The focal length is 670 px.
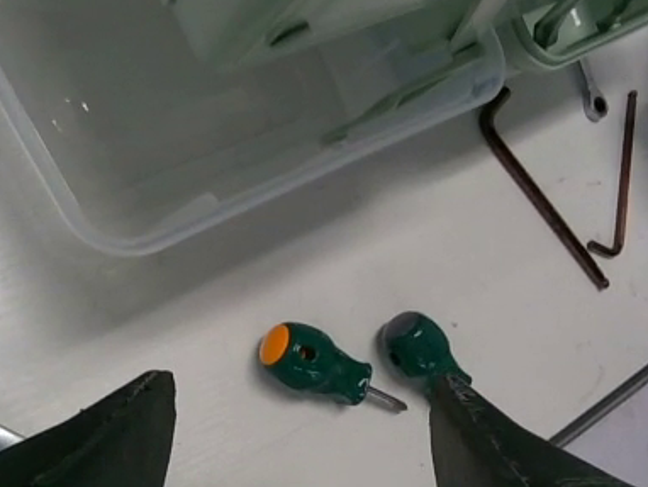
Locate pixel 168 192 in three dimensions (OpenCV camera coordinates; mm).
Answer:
(-78, -25, 340)

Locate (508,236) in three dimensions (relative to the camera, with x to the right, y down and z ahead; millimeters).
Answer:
(124, -4, 451)

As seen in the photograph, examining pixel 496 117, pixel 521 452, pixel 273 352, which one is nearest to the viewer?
pixel 521 452

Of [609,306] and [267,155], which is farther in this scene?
[609,306]

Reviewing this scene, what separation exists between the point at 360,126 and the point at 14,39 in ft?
0.560

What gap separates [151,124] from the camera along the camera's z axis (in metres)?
0.342

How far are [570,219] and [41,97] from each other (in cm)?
35.6

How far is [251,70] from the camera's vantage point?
1.236 ft

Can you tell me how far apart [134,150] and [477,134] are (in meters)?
0.231

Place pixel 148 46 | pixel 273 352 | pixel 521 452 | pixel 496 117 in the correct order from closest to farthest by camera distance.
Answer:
pixel 521 452
pixel 273 352
pixel 148 46
pixel 496 117

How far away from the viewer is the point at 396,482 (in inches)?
14.63

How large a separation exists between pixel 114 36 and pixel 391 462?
27.0 cm

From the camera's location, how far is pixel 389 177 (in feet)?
1.347

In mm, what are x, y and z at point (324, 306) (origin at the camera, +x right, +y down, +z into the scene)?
(0, 35, 371)

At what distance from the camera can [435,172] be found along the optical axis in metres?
0.429

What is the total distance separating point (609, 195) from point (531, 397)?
17.7cm

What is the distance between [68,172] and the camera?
317mm

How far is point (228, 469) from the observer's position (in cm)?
32.5

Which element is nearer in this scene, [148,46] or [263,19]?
[263,19]

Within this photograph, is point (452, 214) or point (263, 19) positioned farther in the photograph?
point (452, 214)

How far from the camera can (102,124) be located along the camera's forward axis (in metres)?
0.330

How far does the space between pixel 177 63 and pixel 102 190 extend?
8.1 centimetres

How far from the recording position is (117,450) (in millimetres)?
109
